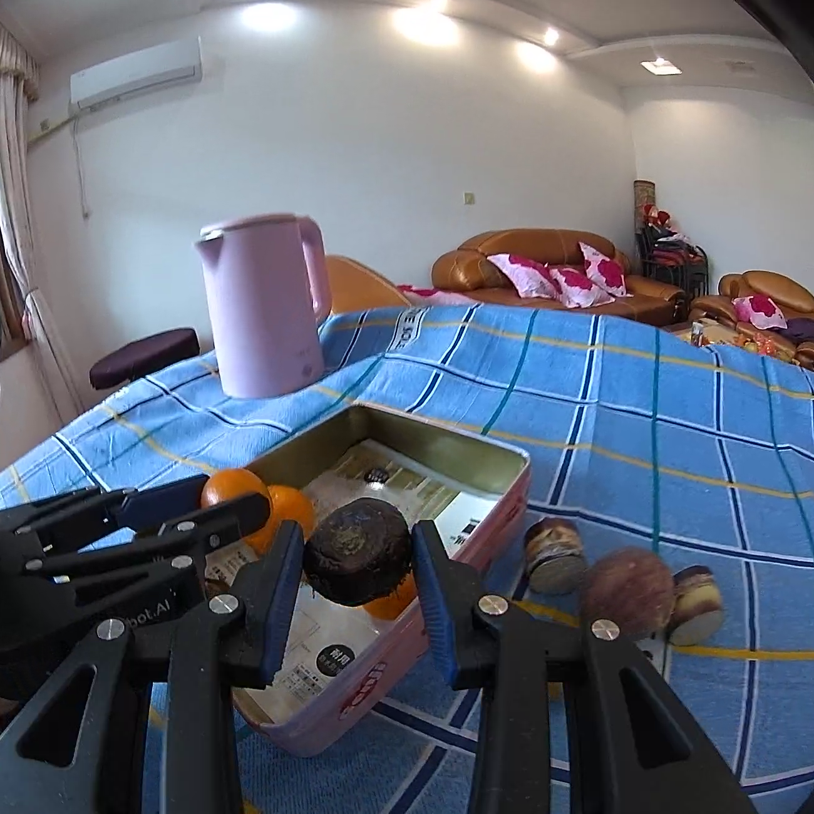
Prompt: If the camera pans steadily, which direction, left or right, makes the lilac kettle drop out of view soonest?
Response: Right

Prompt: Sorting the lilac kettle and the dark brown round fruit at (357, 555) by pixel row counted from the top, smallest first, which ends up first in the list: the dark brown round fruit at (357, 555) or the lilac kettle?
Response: The lilac kettle

